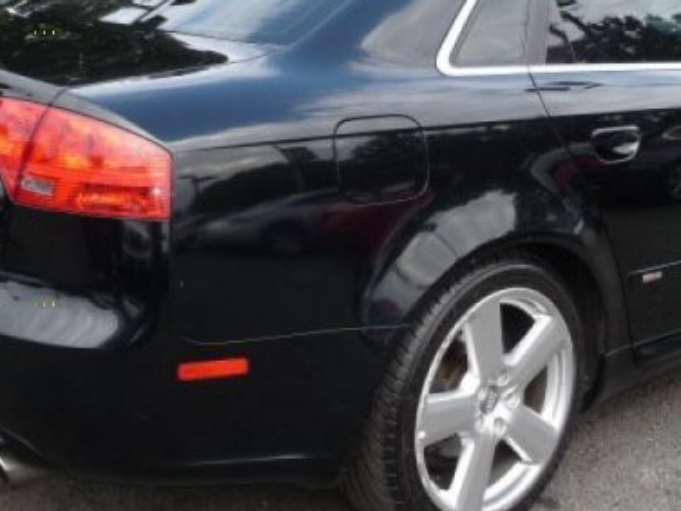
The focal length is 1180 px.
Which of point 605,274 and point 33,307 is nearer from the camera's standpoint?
point 33,307

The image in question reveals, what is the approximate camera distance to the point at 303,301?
246cm

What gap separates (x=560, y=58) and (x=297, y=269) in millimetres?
1019

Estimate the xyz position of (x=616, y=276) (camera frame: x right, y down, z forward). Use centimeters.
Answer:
(73, 5, 310)

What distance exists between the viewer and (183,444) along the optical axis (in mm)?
2462

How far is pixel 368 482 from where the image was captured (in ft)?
8.96

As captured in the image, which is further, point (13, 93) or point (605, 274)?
point (605, 274)

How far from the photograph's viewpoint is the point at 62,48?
2.72 m

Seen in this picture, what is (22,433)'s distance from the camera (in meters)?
2.45

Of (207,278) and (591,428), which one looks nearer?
(207,278)

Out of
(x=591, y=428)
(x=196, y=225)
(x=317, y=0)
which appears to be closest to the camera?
(x=196, y=225)

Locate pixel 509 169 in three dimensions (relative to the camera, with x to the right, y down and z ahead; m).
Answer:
(0.40, -0.20, 2.77)

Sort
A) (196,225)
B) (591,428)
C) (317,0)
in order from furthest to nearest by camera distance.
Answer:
(591,428) > (317,0) > (196,225)

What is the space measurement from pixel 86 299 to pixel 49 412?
0.24 metres

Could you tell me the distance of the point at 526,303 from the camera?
291cm

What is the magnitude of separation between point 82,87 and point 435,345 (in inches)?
37.5

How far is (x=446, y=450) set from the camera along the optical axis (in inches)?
115

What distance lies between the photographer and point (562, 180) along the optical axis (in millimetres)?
2886

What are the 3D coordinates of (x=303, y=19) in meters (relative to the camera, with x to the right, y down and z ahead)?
(-0.09, -0.55, 2.75)

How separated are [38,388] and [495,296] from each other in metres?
1.06

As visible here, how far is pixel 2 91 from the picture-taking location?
2496 millimetres

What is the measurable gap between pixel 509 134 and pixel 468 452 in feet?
2.53

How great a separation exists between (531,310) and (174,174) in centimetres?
106
